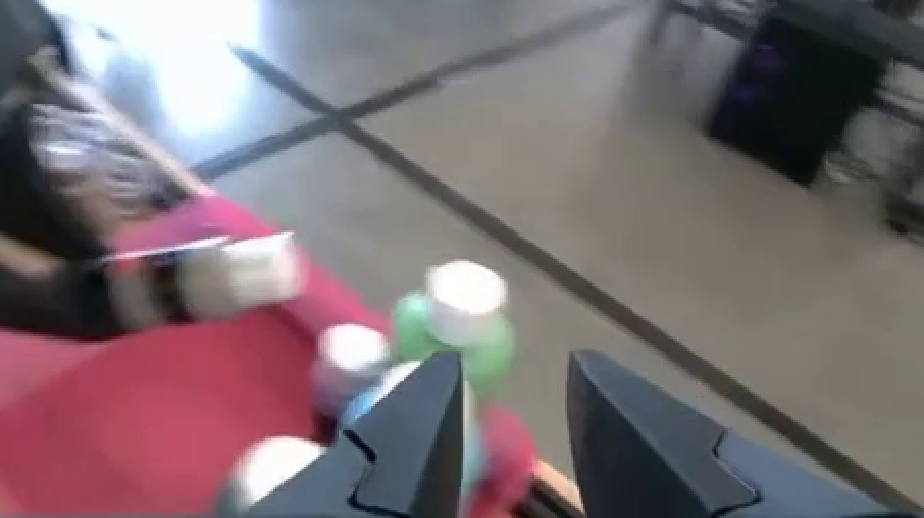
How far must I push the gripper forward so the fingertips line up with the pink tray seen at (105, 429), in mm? 206 millimeters
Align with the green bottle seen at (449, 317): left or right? left
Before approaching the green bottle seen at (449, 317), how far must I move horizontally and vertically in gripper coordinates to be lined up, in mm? 17 millimeters left, then 51 millimeters down
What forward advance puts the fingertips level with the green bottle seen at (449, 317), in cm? 13.6 centimeters
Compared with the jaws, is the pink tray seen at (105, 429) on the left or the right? left
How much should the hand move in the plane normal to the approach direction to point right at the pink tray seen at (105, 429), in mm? 205 millimeters left, then 150 millimeters down
